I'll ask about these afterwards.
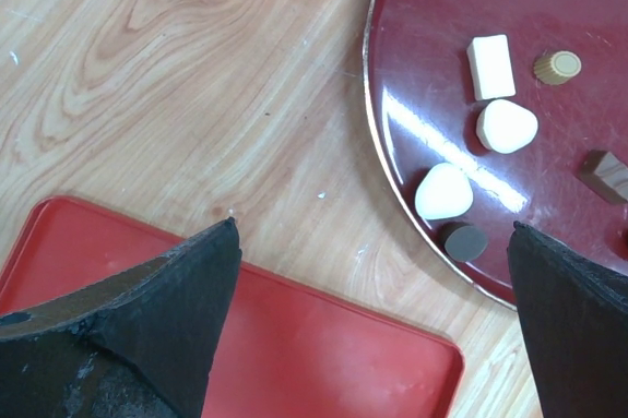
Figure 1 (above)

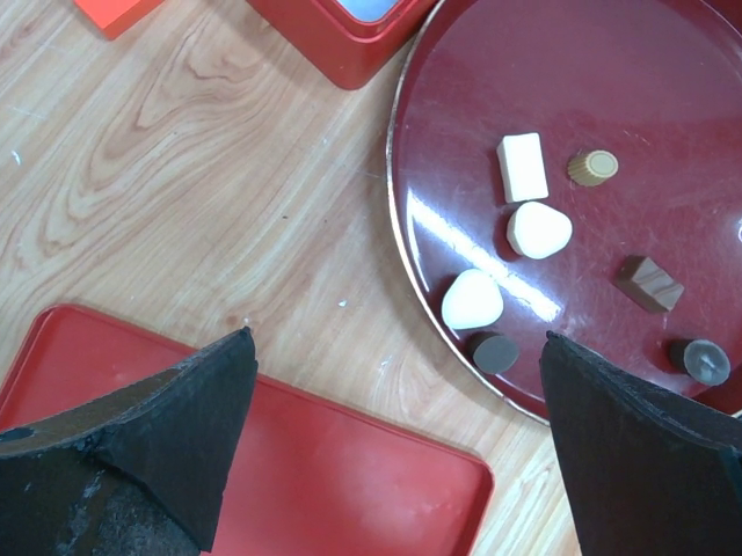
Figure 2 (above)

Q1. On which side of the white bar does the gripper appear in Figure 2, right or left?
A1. Left

